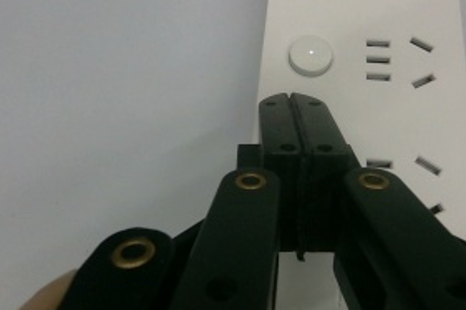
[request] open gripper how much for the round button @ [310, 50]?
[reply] 0.015 m.
